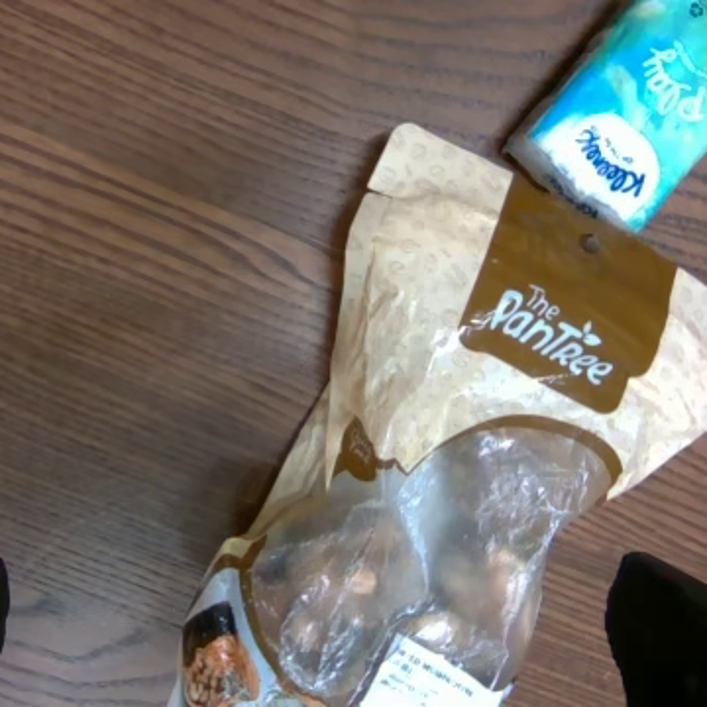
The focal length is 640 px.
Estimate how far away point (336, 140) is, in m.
0.232
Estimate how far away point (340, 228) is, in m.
0.236
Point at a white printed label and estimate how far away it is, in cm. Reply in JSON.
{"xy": [409, 678], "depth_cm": 21.5}
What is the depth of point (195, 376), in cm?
23.9
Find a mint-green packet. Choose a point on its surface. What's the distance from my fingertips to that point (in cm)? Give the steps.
Where the fingertips would meet: at (294, 580), depth ≈ 9.5 cm
Mint-green packet: at (666, 81), depth ≈ 20.7 cm
Ahead = object depth - fingertip depth = 20.7 - 9.5 = 11.2 cm
Right of the fingertips ≈ 12.1 cm
Down from the fingertips ≈ -12.3 cm
Total distance = √(ahead² + right² + down²) = √(11.2² + 12.1² + (-12.3)²) = 20.6 cm
